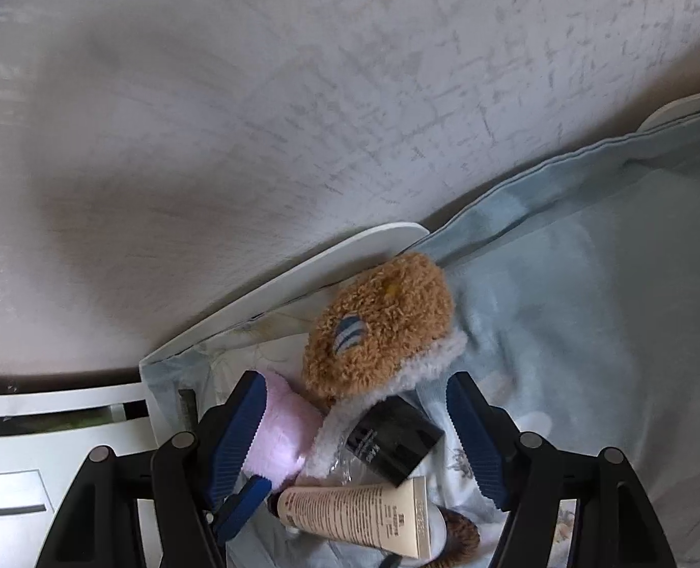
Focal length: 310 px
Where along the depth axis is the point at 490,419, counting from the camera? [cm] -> Its depth is about 7.9 centimeters.
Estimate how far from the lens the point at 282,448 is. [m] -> That's 0.168 meters.
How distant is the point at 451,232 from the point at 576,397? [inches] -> Roughly 3.8 inches in a straight line.
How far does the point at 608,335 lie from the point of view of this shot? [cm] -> Close to 10.0 centimeters.
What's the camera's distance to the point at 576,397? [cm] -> 10.6 centimeters from the camera.
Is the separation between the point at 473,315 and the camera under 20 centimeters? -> yes
